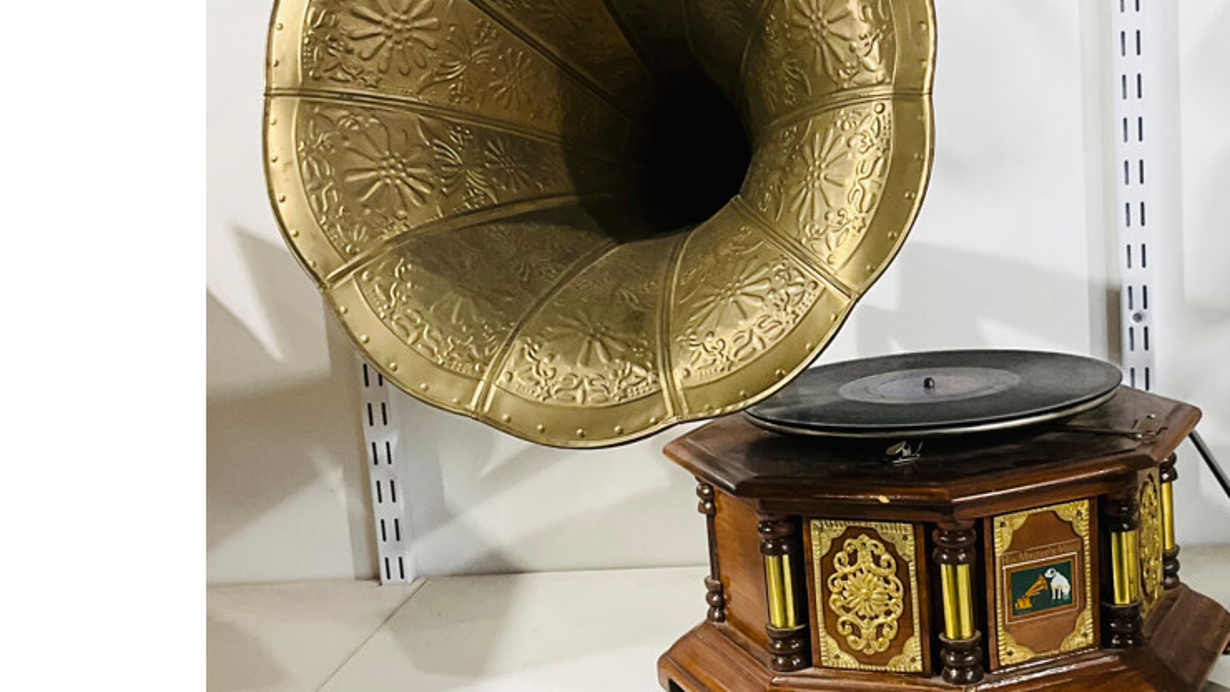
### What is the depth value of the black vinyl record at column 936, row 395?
Its depth is about 141.4 cm.

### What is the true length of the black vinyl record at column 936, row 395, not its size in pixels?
Around 27.5 cm long.

